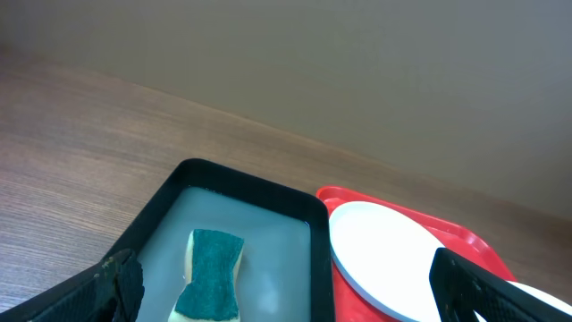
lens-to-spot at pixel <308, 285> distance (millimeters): 299
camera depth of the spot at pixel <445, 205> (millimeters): 577
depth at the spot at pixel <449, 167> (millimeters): 655
